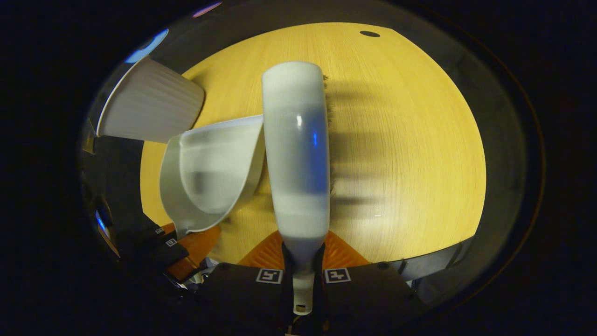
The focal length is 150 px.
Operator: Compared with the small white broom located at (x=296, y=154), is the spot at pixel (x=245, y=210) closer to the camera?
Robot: No.
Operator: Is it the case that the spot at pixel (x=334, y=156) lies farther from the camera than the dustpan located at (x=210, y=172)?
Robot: No.
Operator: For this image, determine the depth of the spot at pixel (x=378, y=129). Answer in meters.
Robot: 0.164 metres.
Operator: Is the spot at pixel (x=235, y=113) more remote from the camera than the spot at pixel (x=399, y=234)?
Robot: Yes.
